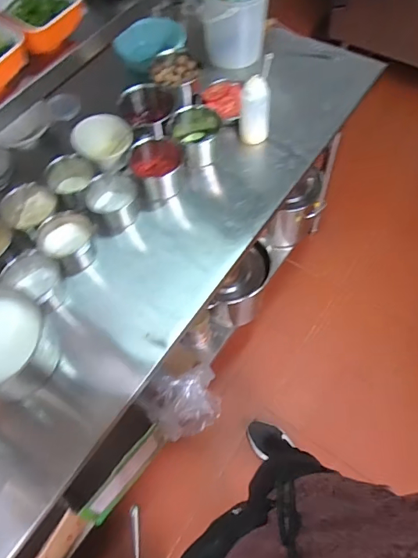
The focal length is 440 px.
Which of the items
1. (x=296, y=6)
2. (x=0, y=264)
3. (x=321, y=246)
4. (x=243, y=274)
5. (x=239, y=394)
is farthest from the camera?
(x=296, y=6)

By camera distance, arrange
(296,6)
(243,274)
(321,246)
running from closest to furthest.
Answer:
1. (243,274)
2. (321,246)
3. (296,6)

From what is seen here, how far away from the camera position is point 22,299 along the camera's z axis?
0.845 metres

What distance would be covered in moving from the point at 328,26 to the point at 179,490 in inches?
94.90

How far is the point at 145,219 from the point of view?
1.116 meters

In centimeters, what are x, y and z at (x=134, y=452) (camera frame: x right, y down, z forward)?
(-16.8, 39.2, 98.0)

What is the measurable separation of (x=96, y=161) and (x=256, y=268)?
594 millimetres

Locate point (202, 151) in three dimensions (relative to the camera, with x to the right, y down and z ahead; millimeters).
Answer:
(-17, -331, 1126)

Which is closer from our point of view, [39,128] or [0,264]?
[0,264]

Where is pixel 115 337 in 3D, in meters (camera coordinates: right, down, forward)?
(-0.199, 0.125, 0.925)

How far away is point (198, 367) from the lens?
4.138 feet

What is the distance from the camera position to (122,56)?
1.328 m

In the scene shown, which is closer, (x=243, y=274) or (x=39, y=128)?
(x=39, y=128)

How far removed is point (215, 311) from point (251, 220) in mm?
508

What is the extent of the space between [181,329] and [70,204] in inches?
16.36

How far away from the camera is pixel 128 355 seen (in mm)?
918

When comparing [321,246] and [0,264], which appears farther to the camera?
[321,246]

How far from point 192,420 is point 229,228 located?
557 millimetres

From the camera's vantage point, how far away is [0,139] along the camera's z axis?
111.7cm

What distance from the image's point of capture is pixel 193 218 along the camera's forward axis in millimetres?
1115

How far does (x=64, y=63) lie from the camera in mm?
991

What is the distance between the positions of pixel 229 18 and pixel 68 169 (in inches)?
24.14

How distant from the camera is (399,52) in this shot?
7.199 ft
